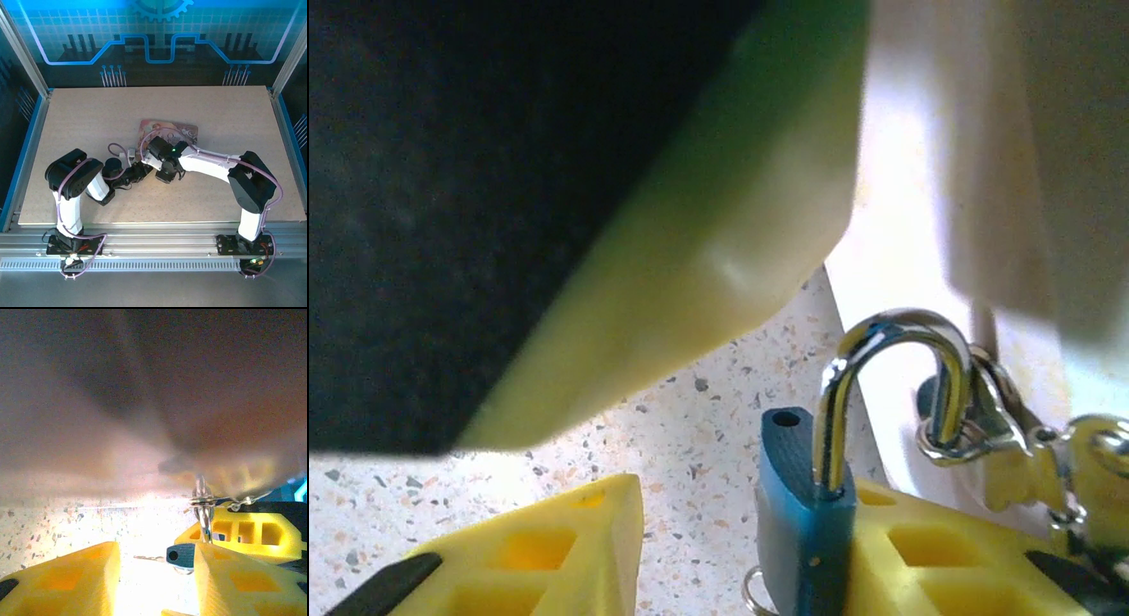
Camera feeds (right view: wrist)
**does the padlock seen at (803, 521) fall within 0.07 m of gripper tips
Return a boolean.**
True

